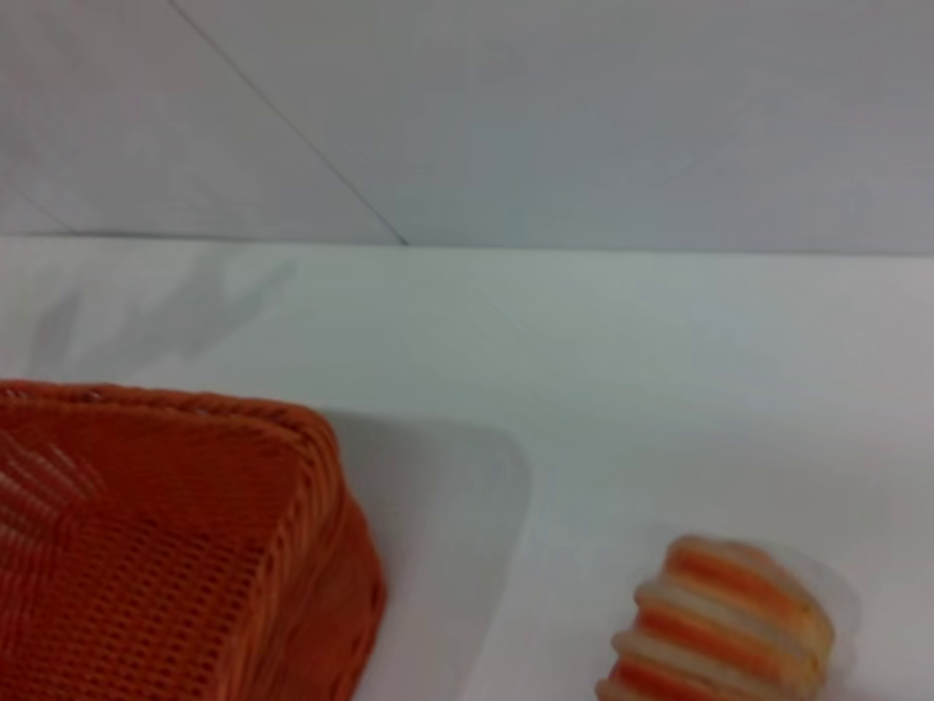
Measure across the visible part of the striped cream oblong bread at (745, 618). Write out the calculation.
Actual size ≈ 6.2 cm
Opposite edges: (637, 618), (828, 618)
Size in pixels = 828 − 637 = 191 px
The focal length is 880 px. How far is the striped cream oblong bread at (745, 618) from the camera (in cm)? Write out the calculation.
Distance = focal length × actual size ÷ size in pixels = 880 × 6.2 ÷ 191 = 28.6 cm
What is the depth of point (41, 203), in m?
0.682
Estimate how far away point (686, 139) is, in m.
0.346
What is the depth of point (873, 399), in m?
0.341
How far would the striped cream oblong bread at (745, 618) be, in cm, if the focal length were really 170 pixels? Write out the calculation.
Distance = focal length × actual size ÷ size in pixels = 170 × 6.2 ÷ 191 = 5.5 cm
